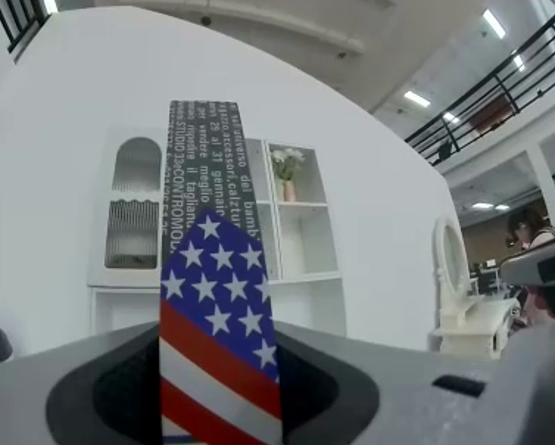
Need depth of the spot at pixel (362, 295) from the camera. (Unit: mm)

I'd estimate 1293 millimeters.

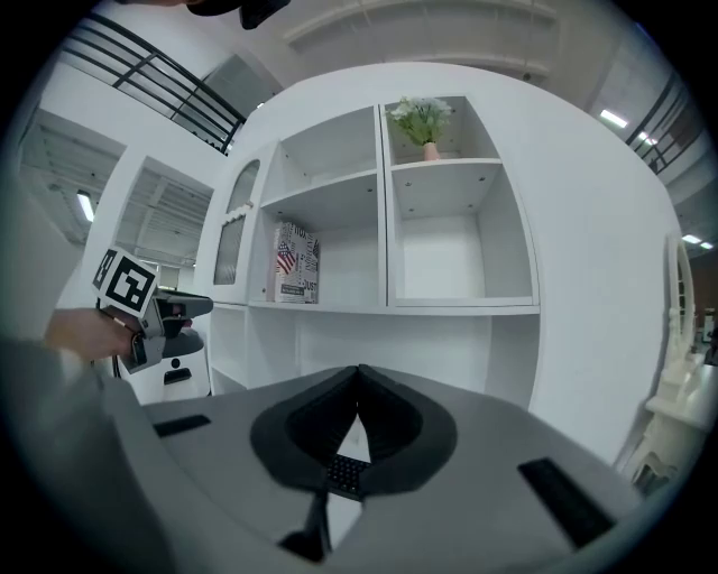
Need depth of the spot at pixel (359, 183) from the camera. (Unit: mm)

I'd estimate 388 millimeters.

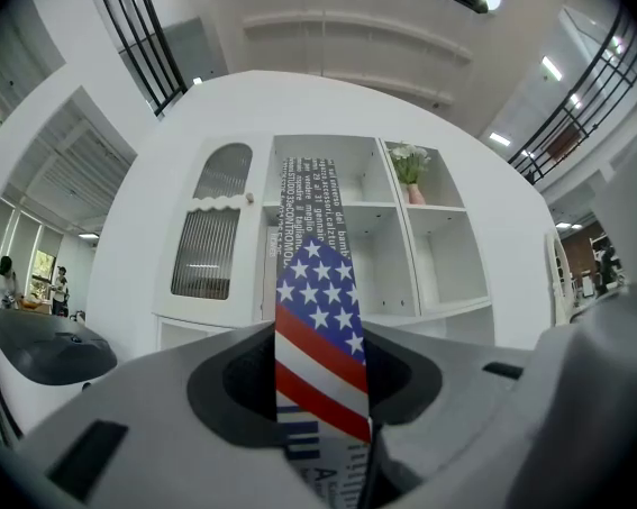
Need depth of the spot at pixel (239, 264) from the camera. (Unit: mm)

I'd estimate 379 millimeters.

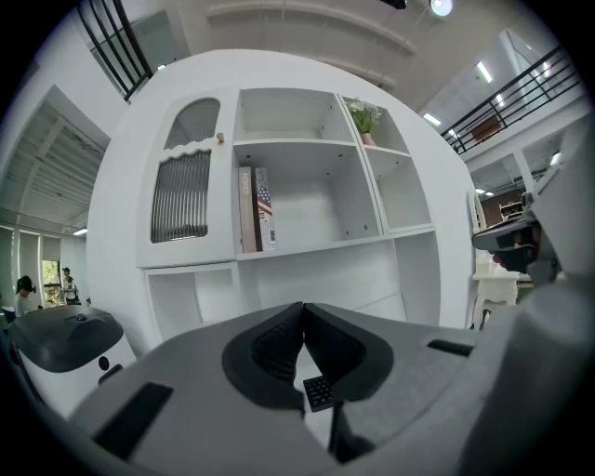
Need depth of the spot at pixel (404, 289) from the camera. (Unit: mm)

I'd estimate 590 millimeters.

